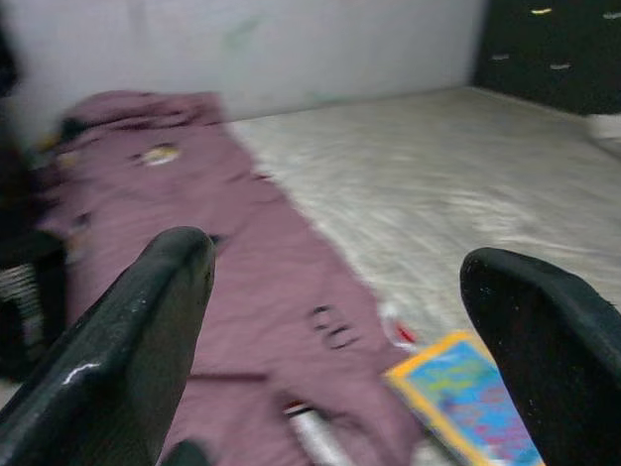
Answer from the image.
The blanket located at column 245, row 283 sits 69 cm from the camera.
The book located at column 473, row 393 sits 51 cm from the camera.
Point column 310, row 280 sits 68 cm from the camera.
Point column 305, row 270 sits 70 cm from the camera.
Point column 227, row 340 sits 58 cm from the camera.
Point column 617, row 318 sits 6 cm from the camera.
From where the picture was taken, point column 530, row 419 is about 8 cm away.
